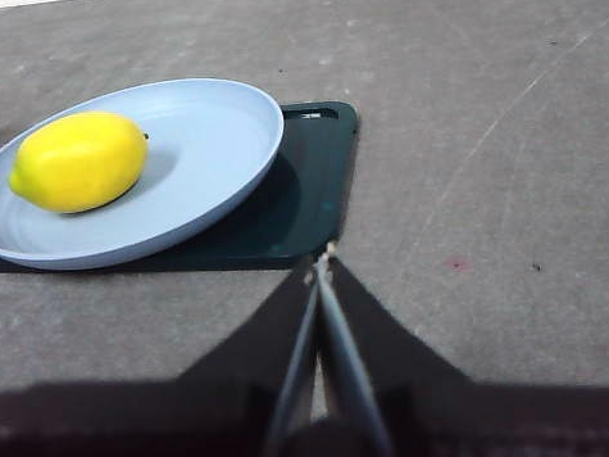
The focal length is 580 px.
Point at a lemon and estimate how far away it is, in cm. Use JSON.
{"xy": [82, 159], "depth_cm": 33.5}
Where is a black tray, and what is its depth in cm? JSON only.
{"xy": [287, 221], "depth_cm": 33.0}
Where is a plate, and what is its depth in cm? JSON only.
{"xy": [213, 129], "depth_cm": 41.7}
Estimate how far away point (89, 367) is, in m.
0.275
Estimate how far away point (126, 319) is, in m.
0.297
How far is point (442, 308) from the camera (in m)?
0.269
